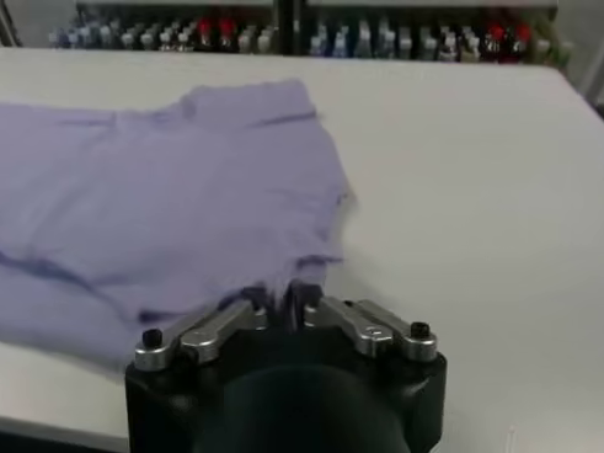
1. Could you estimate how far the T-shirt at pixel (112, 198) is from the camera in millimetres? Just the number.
387
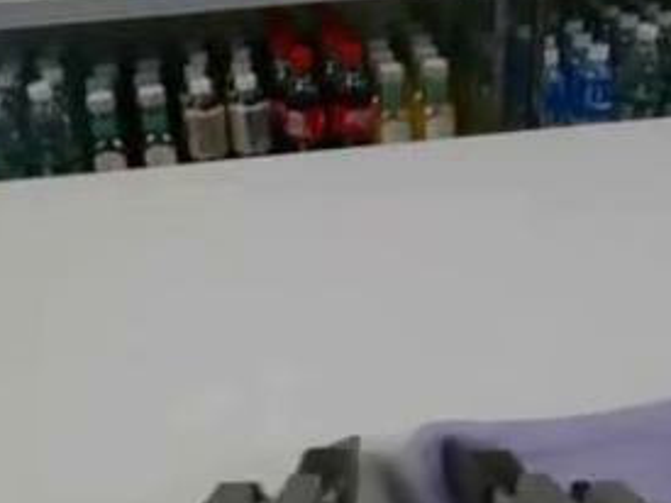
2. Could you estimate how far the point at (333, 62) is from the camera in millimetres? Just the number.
1235
